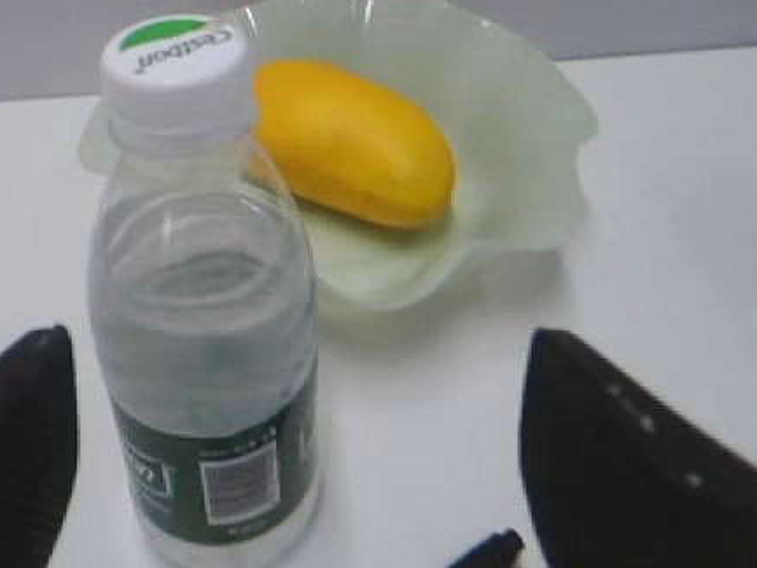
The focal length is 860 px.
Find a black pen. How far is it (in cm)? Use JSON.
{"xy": [488, 567], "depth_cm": 25.6}
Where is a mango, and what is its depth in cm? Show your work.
Position in the image: (355, 147)
Edge pixels: (328, 207), (372, 82)
Size in the image = sqrt((372 - 328)**2 + (207 - 82)**2) = 133 px
Physical size ~ 5.9 cm
Depth = focal length * physical size / size in the image = 860 * 5.9 / 133 = 38.2 cm
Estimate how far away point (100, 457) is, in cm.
29.9
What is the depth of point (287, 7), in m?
0.436
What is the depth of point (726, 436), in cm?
29.6
